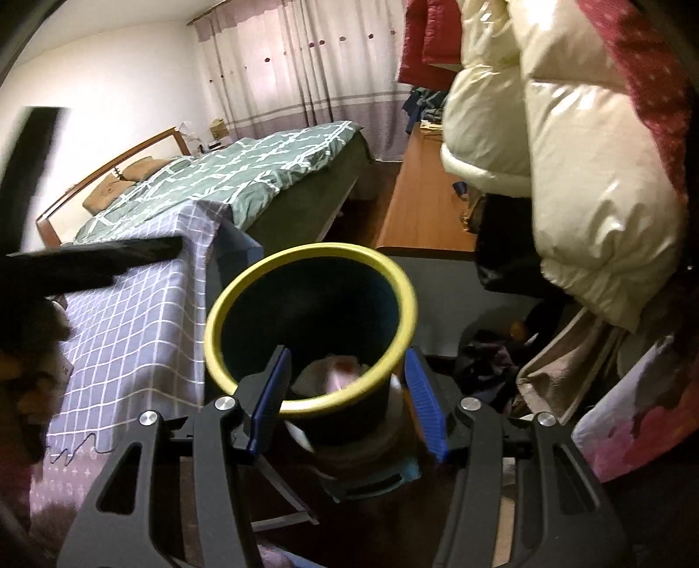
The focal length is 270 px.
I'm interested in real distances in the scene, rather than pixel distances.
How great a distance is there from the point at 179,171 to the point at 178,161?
0.299 metres

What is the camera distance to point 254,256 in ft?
1.832

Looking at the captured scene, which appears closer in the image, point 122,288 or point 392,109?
point 122,288

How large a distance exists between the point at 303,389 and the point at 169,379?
280 millimetres

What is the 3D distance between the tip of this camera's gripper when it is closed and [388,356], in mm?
104

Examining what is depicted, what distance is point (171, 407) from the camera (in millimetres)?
171

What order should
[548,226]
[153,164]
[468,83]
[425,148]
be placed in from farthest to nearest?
[153,164] → [425,148] → [468,83] → [548,226]

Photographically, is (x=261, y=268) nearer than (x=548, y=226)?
No

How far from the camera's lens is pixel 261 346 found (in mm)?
365

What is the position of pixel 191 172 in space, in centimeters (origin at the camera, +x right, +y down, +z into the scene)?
(-121.1, -88.2, 169.4)

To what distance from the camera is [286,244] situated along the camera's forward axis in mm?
1058

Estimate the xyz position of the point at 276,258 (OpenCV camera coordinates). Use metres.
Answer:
(-0.097, -0.037, 0.357)

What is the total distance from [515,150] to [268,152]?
1.628 meters

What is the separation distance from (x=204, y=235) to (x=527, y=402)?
19.61 inches

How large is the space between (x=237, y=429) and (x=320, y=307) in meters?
0.338

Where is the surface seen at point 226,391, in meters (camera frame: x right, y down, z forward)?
(-0.110, 0.096, 0.214)

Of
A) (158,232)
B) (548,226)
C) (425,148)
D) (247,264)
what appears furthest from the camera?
(425,148)

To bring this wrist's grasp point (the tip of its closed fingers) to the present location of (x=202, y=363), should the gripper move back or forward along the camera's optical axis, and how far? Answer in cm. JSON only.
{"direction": "forward", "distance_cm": 11.4}

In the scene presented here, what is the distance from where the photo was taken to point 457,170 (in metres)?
0.243

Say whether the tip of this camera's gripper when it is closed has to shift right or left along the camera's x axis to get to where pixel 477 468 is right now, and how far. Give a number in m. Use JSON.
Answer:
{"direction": "right", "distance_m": 0.030}

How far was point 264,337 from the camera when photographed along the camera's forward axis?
37.1 cm

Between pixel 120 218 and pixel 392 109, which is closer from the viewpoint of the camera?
pixel 120 218

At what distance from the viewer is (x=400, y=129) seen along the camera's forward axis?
2387mm

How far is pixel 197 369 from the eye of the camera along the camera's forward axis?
23.1 centimetres

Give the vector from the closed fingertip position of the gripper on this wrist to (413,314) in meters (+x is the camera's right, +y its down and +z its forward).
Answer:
(0.063, -0.009, 0.124)

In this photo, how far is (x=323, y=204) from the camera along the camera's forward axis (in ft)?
4.361

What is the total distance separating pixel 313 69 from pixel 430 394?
10.228 ft
